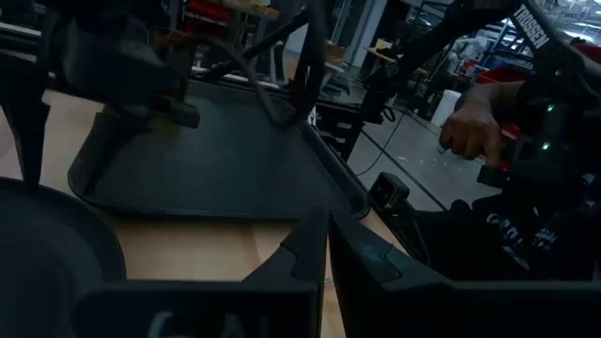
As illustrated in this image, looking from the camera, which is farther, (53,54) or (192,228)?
(192,228)

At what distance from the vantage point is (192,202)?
337 mm

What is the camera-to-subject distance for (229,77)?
760mm

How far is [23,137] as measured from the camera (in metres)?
0.208

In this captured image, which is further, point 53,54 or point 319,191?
point 319,191

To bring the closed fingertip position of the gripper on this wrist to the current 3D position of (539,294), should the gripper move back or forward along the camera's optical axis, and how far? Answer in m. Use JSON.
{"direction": "back", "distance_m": 0.075}

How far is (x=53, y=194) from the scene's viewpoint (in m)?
0.241

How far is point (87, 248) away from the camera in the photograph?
23.2cm

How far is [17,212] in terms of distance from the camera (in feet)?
0.796

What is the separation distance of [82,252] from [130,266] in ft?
0.119

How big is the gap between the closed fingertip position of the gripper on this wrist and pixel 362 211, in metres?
0.297

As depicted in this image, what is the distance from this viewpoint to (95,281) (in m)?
0.214

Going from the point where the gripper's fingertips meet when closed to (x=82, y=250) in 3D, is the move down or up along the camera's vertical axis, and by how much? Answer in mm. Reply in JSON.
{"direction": "down", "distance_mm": 41}

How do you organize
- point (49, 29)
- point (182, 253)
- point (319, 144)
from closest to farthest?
point (49, 29) < point (182, 253) < point (319, 144)

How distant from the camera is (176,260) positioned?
26.6 centimetres

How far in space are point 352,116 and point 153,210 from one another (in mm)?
686

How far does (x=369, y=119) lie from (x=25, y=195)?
0.812m

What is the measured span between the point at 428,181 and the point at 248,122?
236.0 centimetres

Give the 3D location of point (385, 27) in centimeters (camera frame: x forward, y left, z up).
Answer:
(414.6, -113.2, 197.6)

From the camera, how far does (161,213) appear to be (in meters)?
0.289

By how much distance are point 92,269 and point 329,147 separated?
403 mm

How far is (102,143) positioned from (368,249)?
0.254 metres

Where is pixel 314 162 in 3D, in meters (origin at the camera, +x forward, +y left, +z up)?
(0.524, -0.019, 0.015)

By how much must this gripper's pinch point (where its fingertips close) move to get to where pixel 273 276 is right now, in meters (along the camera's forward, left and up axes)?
(-0.050, 0.016, -0.001)

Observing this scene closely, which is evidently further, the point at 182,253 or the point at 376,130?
the point at 376,130

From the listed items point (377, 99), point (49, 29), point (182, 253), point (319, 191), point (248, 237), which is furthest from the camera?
point (377, 99)

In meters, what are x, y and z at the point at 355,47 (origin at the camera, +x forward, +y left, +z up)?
(4.310, -0.747, 1.769)
